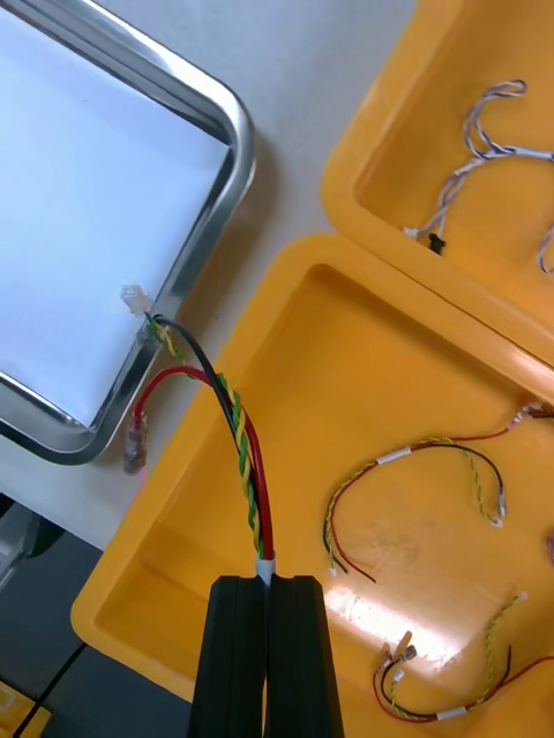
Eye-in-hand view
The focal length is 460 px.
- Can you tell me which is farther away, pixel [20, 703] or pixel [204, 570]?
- pixel [20, 703]
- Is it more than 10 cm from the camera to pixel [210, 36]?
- yes
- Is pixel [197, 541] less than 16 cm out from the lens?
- no
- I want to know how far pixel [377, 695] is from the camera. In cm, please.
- 36.2 cm
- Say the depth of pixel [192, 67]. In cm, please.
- 23.4 cm
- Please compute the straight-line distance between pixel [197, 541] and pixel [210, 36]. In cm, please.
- 33.5 cm
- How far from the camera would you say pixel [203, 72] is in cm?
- 23.4 cm
